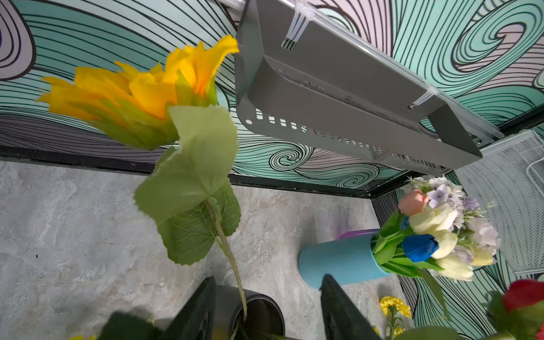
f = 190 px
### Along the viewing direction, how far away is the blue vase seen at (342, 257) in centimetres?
It's 39.0cm away.

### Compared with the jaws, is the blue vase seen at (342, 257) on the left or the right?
Looks like right.

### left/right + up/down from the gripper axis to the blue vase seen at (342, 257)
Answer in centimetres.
Move 15.2cm to the right and 23.3cm down.

